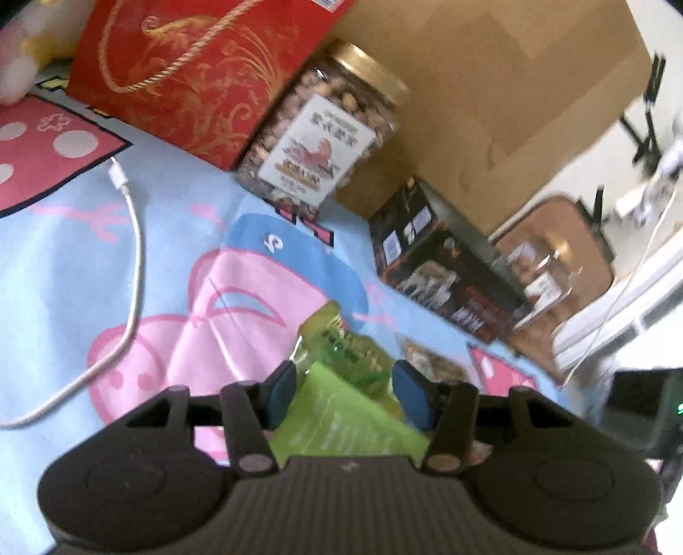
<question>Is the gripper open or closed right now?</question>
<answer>The gripper is open, with a gap between its two fingers.</answer>
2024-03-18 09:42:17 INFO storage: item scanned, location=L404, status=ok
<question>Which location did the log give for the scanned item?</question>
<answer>The log gave the location as L404.</answer>
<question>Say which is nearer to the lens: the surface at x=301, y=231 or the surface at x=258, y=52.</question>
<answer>Comparing the surface at x=301, y=231 and the surface at x=258, y=52, the smaller distance from the camera belongs to the surface at x=258, y=52.</answer>
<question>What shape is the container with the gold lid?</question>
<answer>Roughly cylindrical, like a jar</answer>
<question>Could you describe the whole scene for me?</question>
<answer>A black gripper with blue fingertips reaches toward green packages on a light blue cloth printed with pink cartoon pigs. Behind them are a red gift bag with gold patterns, a clear jar with a gold lid, a dark box and a large piece of brown cardboard. A white cable lies across the cloth on the left.</answer>
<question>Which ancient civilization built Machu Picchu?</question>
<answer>Machu Picchu was built by the Inca in the 15th century.</answer>
